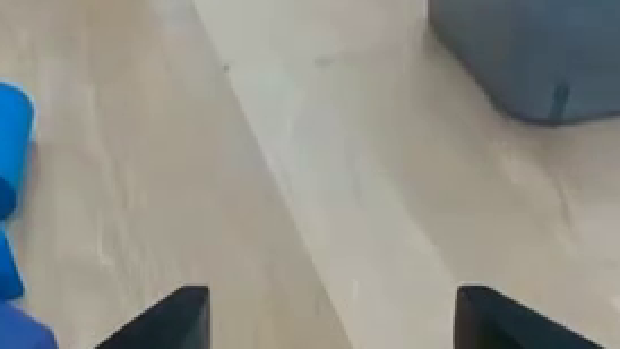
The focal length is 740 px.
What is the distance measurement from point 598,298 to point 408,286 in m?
0.068

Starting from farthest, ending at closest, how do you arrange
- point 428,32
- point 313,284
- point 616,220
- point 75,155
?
point 428,32
point 75,155
point 616,220
point 313,284

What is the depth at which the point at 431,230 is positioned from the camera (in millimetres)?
295

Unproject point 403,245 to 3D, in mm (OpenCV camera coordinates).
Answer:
(36, 28, 288)

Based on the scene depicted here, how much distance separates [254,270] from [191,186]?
0.185 feet

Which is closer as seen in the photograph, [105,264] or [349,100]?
[105,264]

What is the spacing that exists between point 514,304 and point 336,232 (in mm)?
196

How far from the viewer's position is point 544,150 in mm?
334

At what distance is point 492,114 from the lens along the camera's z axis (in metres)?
0.355

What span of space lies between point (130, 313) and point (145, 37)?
0.199m

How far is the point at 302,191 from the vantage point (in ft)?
1.024

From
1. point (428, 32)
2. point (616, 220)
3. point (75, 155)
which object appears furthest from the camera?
point (428, 32)

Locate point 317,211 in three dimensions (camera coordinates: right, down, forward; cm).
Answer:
(0.3, 1.5, 30.2)

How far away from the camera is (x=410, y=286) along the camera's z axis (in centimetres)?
27.2

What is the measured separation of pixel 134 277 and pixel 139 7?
0.217 meters

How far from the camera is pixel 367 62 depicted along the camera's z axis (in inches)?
15.33

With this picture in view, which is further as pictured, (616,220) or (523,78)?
(523,78)

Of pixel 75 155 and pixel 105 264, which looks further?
pixel 75 155

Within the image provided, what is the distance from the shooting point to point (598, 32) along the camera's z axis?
30.4cm

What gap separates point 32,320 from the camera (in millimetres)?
240

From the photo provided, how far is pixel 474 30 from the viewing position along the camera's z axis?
36.5 cm

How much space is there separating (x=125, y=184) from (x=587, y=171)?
20.0 centimetres

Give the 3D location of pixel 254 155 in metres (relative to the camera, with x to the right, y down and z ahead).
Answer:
(-0.026, -0.009, 0.331)
